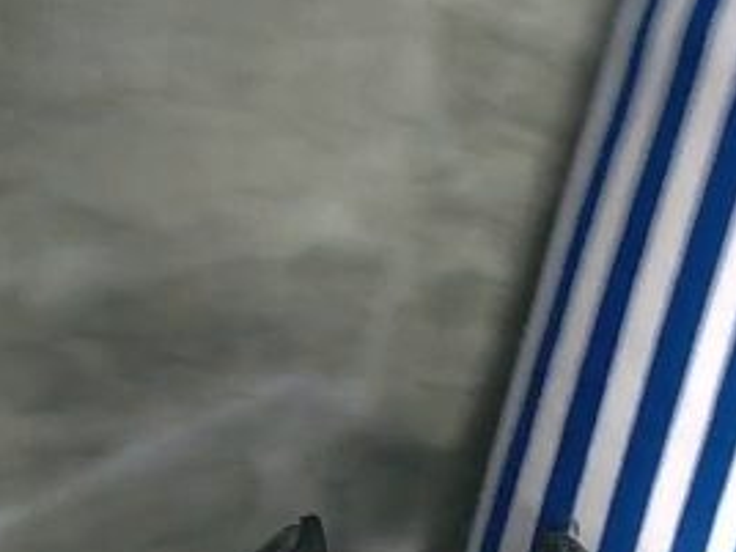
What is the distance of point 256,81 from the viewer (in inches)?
5.38

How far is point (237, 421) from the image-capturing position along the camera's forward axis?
14.9 centimetres

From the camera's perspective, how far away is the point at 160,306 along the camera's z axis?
13.8cm

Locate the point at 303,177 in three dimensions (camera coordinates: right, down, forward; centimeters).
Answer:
(-0.8, -1.2, 14.4)

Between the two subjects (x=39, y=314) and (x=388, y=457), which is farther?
(x=388, y=457)

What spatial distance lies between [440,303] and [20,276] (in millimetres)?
60

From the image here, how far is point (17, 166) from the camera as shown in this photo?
12.5 cm

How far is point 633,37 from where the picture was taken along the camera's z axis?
15.1cm

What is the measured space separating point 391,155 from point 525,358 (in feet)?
0.118

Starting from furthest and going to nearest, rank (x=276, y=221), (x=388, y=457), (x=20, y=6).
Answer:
1. (x=388, y=457)
2. (x=276, y=221)
3. (x=20, y=6)

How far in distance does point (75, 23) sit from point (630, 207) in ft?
0.236

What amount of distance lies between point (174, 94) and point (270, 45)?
0.013m

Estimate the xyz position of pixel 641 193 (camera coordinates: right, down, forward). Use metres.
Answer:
(0.037, -0.011, 0.143)

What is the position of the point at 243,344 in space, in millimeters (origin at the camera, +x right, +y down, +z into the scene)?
(-16, 9, 146)

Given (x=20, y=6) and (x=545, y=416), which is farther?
(x=545, y=416)

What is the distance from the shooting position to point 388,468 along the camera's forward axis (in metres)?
0.165

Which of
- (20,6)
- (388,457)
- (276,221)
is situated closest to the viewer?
(20,6)

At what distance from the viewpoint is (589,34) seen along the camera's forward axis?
160mm

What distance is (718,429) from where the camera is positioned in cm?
14.4

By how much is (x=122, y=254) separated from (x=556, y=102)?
0.067 metres

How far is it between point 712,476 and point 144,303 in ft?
0.263

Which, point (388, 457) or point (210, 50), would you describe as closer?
point (210, 50)

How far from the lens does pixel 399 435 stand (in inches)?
6.45
